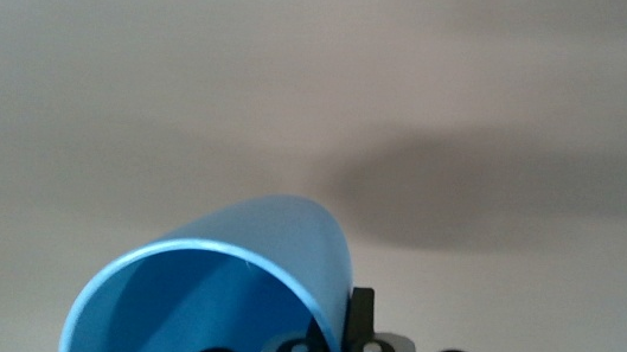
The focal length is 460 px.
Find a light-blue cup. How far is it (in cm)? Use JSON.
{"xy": [241, 277], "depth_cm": 21.2}
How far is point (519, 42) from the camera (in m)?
0.216
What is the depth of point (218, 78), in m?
0.247
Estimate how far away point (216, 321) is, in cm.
18.9
